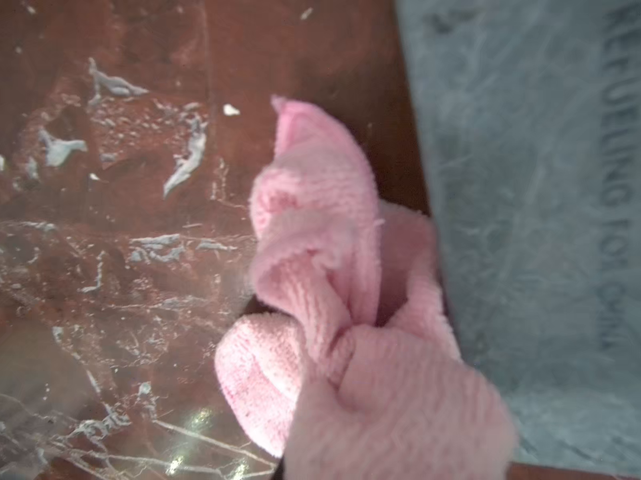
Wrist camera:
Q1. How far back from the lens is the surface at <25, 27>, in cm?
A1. 10.6cm

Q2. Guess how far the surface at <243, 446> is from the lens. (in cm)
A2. 17.5cm

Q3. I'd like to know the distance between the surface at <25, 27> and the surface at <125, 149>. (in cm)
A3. 5.1cm

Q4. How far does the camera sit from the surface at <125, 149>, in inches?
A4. 4.4in

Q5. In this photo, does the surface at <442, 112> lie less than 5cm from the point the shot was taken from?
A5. no

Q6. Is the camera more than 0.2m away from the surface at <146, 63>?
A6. no

